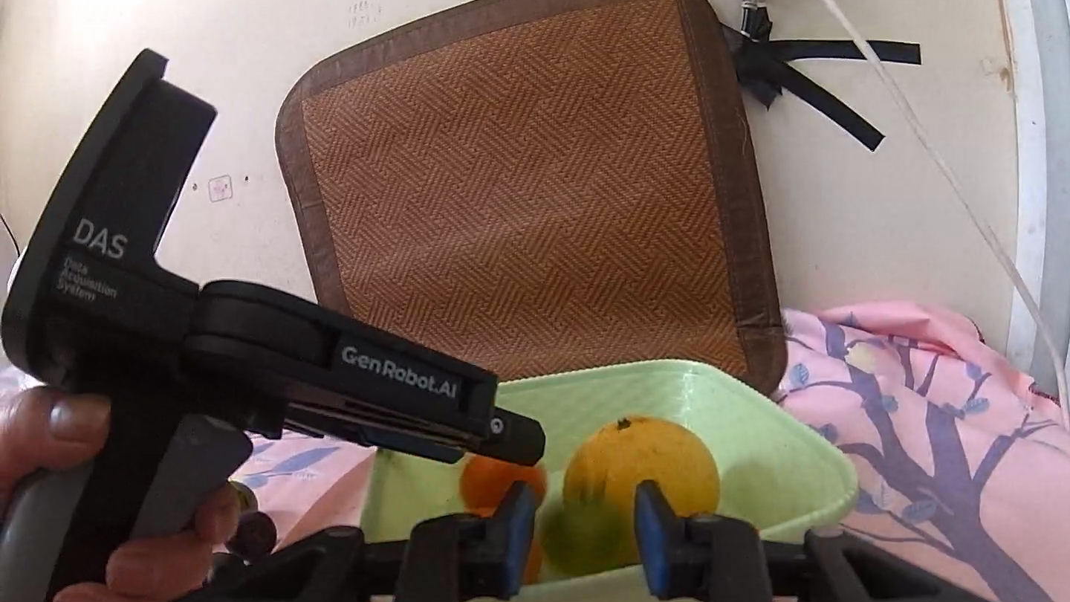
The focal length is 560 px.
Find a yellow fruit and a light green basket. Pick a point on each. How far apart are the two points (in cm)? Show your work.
Yellow fruit: at (633, 451), depth: about 20.4 cm
Light green basket: at (786, 481), depth: about 21.5 cm
Offset across the image: about 6.7 cm
Depth offset = 21.5 - 20.4 = 1.1 cm
Total distance = sqrt(offset across the image^2 + depth offset^2) = sqrt(6.7^2 + 1.1^2) = 6.8 cm
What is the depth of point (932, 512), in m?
0.222
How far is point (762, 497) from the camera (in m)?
0.230
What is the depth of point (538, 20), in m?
0.363
